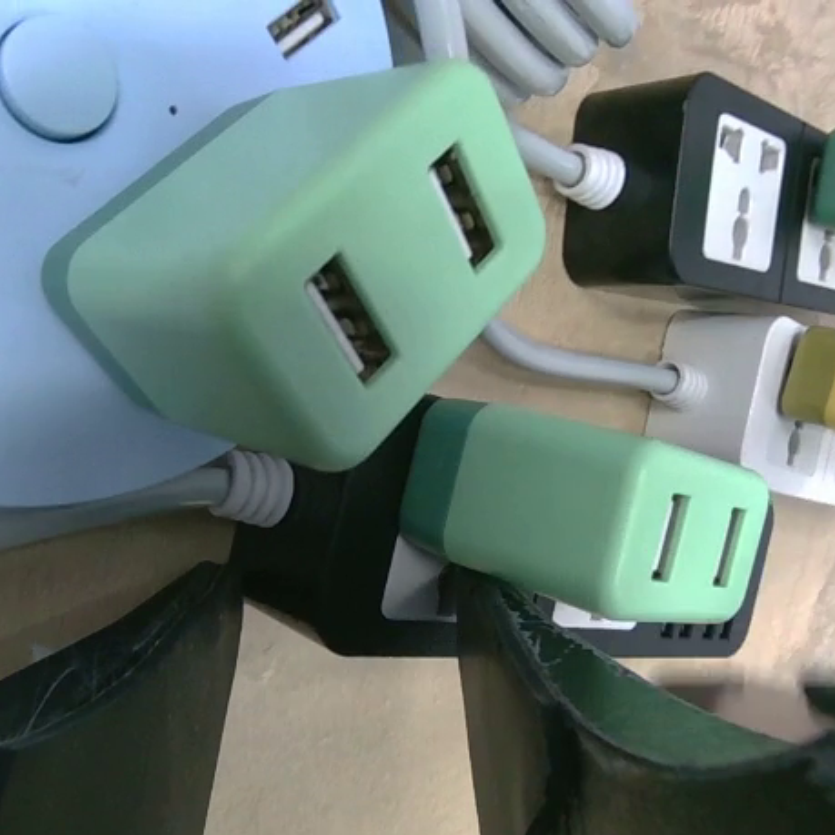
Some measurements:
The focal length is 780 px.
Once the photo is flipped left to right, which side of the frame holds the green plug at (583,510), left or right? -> left
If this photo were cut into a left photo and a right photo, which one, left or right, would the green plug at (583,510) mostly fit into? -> right
